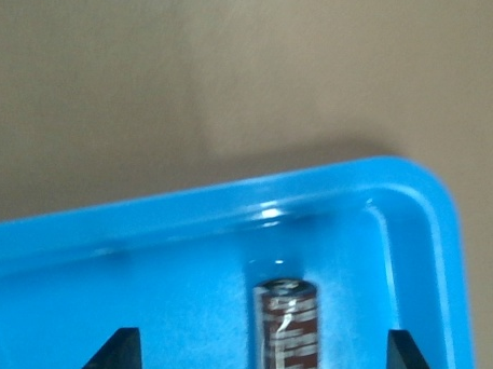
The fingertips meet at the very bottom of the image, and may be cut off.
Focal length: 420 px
how far the dark striped electrolytic capacitor from gripper fingers
Round it. Tell me briefly.
The fingertips are 0.02m from the dark striped electrolytic capacitor.
